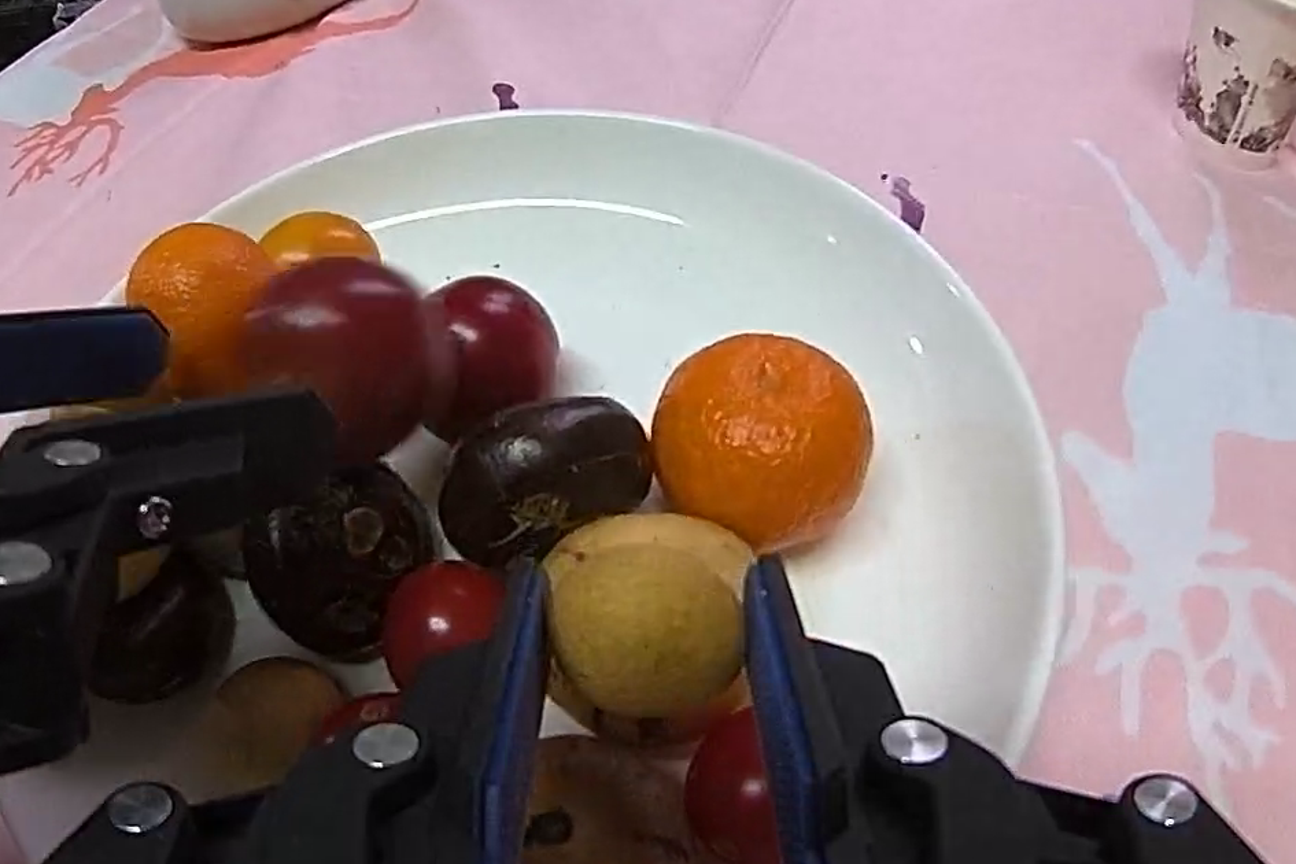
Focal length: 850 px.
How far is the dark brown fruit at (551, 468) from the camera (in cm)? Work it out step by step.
Physical size ≈ 4.3 cm
Edge pixels: (442, 525), (640, 423)
Size in the image = √((640 - 442)² + (525 - 423)²) = 223 px
Distance from the camera = focal length · physical size / size in the image = 850 · 4.3 / 223 = 16.4 cm
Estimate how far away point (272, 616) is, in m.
0.153
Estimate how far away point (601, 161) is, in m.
0.251
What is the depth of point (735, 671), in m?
0.117
